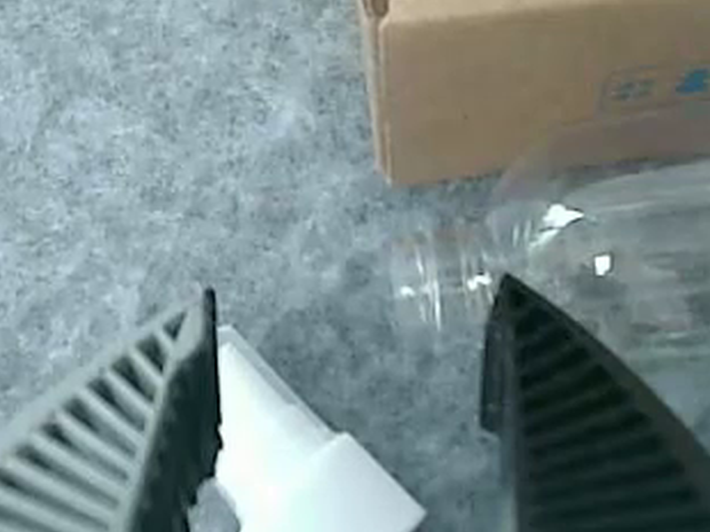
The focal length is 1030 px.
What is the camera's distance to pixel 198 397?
11.3cm

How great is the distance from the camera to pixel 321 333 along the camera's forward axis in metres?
0.199

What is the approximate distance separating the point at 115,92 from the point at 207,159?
2.6 cm

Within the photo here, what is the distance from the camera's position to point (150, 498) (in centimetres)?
9.3

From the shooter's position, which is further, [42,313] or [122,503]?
[42,313]

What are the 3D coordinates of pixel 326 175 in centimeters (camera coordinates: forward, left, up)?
(20.3, 0.6, 1.8)

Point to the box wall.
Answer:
[695, 65]

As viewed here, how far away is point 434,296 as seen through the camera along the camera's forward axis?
0.652 ft

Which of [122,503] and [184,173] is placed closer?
[122,503]

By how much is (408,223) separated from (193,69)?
0.057 meters

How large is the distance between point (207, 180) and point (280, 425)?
2.35 inches

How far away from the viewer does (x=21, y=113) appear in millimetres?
217

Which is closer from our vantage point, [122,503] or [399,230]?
[122,503]

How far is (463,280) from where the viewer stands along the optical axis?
0.199m

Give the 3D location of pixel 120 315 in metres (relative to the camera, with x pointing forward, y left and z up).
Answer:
(0.203, 0.046, -0.010)

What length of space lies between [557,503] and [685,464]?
0.041ft

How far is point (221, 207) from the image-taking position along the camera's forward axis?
20.7 centimetres

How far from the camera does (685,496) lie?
9.1 centimetres
